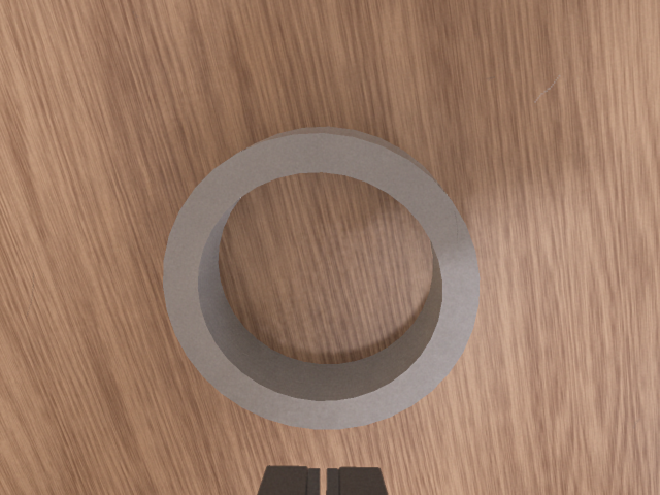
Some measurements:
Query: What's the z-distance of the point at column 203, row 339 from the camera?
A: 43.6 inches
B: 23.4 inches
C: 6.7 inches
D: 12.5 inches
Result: C: 6.7 inches
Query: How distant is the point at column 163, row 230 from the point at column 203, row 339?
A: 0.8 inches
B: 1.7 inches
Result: B: 1.7 inches
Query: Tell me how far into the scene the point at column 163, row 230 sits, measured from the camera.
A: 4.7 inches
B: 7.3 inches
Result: B: 7.3 inches
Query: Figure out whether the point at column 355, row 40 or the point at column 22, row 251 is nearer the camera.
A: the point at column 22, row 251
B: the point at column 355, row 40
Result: B: the point at column 355, row 40
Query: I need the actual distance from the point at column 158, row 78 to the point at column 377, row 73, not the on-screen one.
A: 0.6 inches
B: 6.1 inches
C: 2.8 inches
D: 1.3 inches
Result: C: 2.8 inches
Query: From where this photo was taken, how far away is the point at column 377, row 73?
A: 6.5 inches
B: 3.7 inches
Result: A: 6.5 inches
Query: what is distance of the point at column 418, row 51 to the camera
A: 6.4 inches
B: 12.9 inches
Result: A: 6.4 inches
